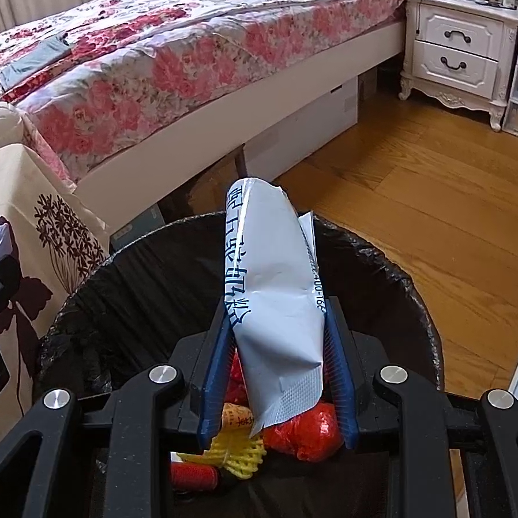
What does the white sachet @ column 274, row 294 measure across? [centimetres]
About 3.2 centimetres.
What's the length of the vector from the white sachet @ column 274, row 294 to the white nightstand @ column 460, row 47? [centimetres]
About 161.1 centimetres.
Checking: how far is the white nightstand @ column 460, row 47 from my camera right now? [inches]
About 50.5 inches.
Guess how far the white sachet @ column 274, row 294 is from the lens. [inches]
About 4.4 inches.
